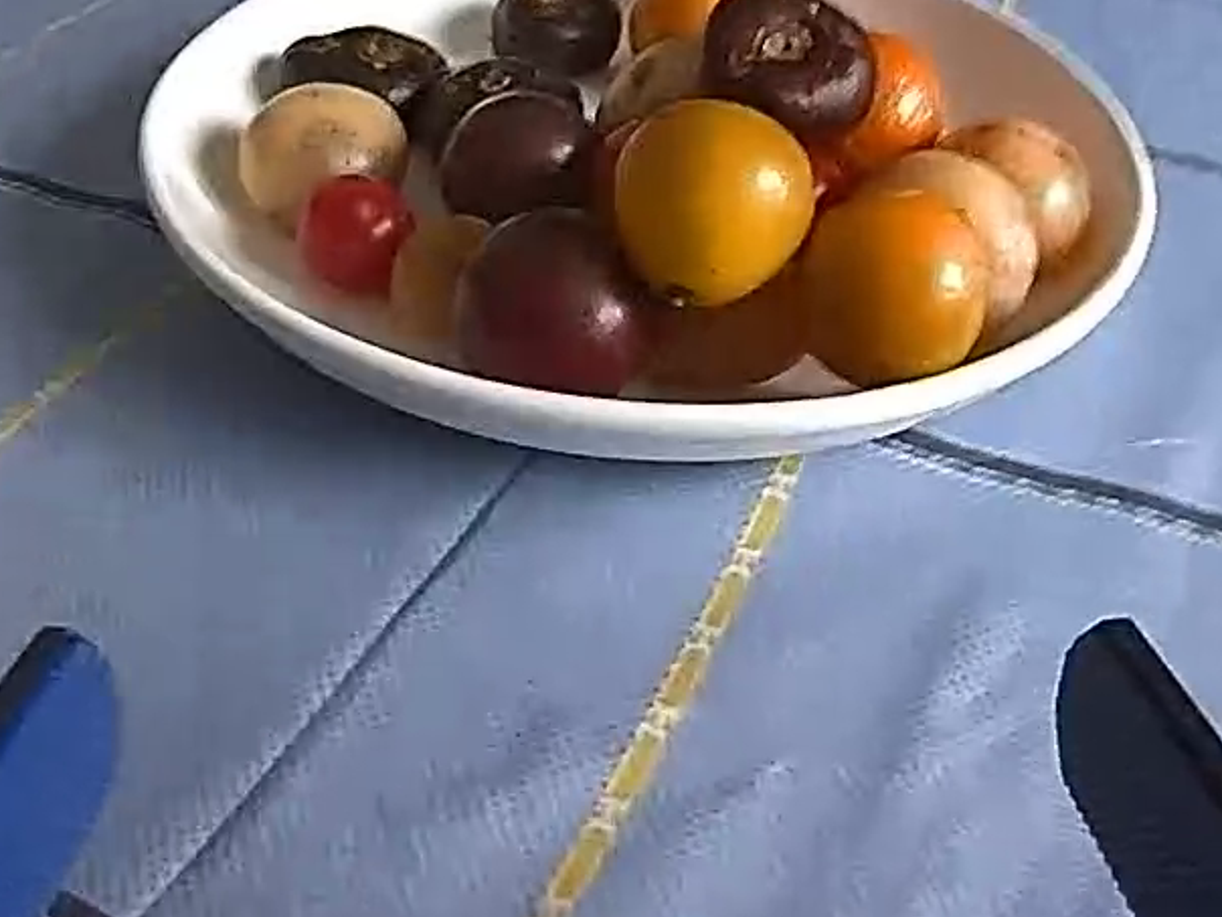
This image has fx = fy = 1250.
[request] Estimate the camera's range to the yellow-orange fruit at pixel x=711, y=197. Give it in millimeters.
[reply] Roughly 222 millimeters from the viewpoint.
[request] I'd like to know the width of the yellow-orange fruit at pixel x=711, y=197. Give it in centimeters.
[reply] It measures about 3.8 centimeters.
